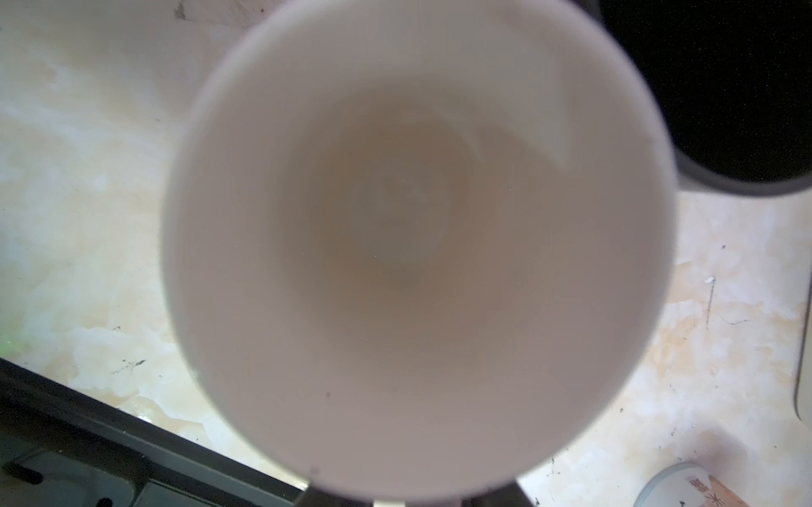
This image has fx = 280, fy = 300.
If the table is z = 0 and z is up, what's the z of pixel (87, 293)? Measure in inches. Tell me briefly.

It's 0.0 inches up.

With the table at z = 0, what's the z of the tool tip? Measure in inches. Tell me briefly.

The drop is 2.4 inches.

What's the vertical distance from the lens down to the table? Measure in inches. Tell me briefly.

It's 5.7 inches up.

